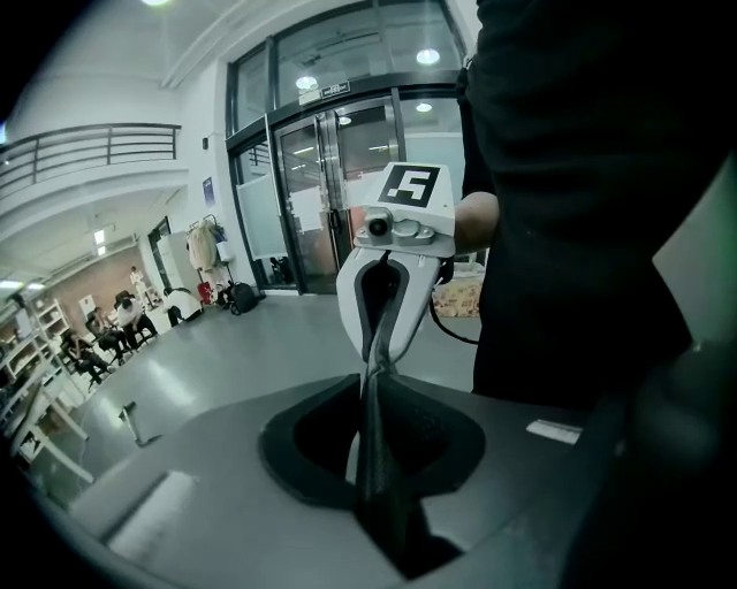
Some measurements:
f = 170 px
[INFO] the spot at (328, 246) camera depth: 221 centimetres.
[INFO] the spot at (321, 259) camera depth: 232 centimetres.
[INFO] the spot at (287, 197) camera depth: 203 centimetres.
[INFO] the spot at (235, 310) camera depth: 225 centimetres.
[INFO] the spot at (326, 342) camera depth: 162 centimetres.
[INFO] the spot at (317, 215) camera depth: 206 centimetres.
